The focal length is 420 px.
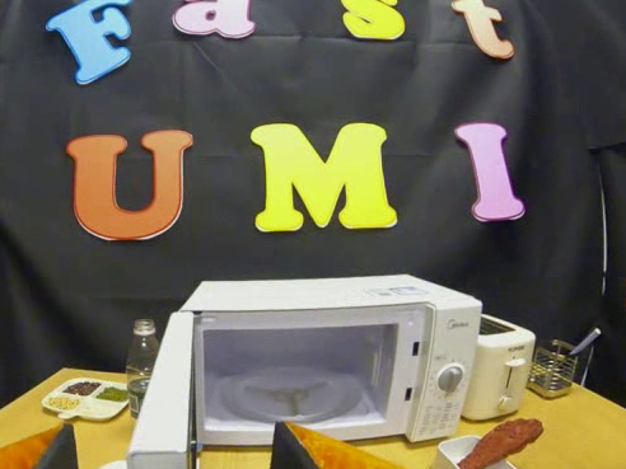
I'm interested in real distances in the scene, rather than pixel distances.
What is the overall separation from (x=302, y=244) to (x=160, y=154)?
399 mm

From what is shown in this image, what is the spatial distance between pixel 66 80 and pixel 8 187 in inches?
13.75

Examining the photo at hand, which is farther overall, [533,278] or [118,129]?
[533,278]

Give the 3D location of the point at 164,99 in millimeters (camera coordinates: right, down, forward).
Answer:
(-338, -378, 888)

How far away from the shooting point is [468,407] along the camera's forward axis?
1.885ft

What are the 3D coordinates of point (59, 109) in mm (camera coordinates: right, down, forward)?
(-588, -361, 803)

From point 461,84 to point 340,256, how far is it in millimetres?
631

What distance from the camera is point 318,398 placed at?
60.7cm

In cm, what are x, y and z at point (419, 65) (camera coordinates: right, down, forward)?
(32.3, -51.2, 101.0)

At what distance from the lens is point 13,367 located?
2.392 ft

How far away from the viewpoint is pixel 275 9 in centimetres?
95.4

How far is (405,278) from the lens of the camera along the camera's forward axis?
2.380ft

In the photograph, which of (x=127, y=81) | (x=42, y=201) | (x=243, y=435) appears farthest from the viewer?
(x=127, y=81)

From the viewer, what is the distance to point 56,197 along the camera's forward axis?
78.3 cm

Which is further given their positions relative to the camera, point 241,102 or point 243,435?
point 241,102

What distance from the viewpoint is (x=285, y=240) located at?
2.993 ft

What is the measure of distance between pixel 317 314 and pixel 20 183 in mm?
760

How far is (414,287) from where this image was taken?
617mm

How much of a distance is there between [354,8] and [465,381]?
3.466 ft

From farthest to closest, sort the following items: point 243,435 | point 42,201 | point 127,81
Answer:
point 127,81, point 42,201, point 243,435

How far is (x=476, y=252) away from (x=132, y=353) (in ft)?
2.681

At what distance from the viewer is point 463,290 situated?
95.9 centimetres
